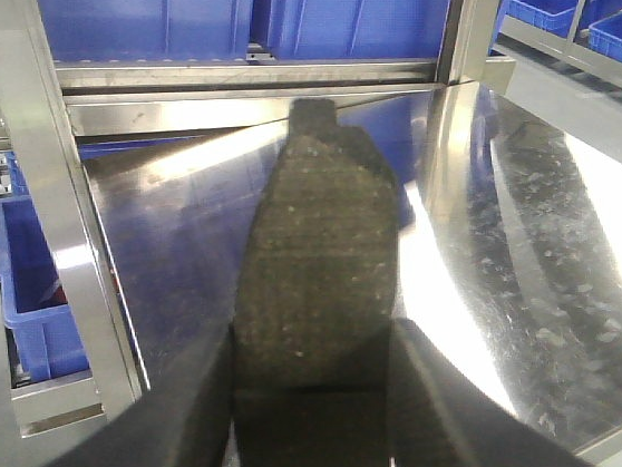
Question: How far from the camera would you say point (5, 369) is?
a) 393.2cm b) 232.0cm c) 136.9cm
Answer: c)

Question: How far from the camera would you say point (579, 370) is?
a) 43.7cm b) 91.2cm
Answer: a)

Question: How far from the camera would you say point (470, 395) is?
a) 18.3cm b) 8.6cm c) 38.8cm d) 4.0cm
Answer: b)

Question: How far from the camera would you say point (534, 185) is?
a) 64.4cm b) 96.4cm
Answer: a)

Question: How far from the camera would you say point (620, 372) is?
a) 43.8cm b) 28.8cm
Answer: a)

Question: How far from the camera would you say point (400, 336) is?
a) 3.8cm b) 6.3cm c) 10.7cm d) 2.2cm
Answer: c)

